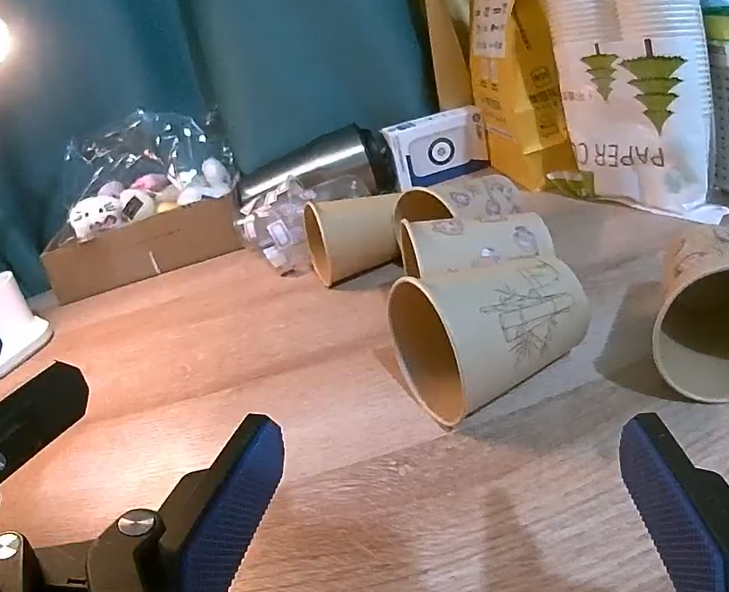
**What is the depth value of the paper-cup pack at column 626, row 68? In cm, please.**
33.5cm

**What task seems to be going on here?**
Picking up paper cups

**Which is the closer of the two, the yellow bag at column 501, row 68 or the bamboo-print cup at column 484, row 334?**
the bamboo-print cup

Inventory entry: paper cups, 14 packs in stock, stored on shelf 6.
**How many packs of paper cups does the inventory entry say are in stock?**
The entry says 14 packs of paper cups are in stock.

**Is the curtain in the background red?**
No, the curtain is a blue-green colour.

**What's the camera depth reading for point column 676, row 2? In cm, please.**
28.5cm

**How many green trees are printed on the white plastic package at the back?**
Two trees

